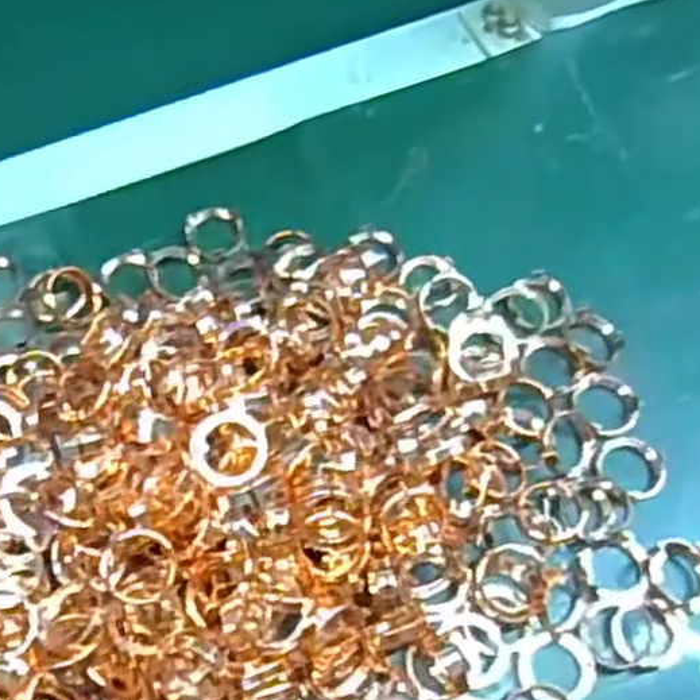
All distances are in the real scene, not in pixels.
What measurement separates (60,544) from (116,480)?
3.1cm

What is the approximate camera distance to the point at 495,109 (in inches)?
19.39

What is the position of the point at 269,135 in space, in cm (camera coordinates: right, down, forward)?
(-4.2, -10.6, 48.4)

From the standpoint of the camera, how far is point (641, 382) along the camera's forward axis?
43.9 centimetres

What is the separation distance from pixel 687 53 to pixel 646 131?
0.059 metres

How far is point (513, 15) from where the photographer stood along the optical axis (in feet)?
1.704

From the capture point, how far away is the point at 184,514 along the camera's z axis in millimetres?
337

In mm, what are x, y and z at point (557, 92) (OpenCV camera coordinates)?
(101, -126, 502)

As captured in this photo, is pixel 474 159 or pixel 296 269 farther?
pixel 474 159

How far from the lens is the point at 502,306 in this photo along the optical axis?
440mm

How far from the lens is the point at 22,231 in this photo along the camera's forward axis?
0.443 m

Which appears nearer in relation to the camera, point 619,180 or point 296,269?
point 296,269

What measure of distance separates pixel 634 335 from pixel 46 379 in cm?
26.3

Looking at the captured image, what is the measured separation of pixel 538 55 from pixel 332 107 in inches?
4.31

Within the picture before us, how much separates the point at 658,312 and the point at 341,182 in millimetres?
159

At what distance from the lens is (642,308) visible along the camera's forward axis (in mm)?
452

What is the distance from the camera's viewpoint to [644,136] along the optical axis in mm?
490

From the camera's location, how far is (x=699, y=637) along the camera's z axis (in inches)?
14.99

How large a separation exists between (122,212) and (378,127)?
0.440 ft

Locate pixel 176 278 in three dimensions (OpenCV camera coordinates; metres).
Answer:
(-0.081, -0.033, 0.434)
